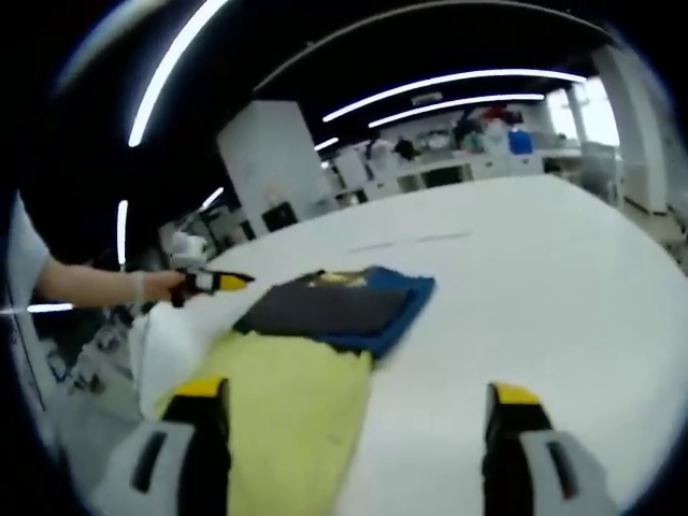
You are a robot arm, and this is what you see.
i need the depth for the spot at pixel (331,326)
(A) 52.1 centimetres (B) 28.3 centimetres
(B)

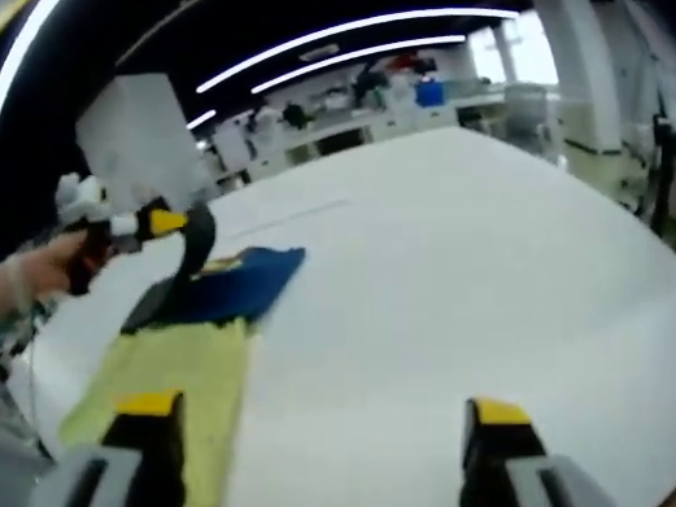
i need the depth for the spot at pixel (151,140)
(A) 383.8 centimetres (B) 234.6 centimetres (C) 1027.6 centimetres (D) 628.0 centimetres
(B)

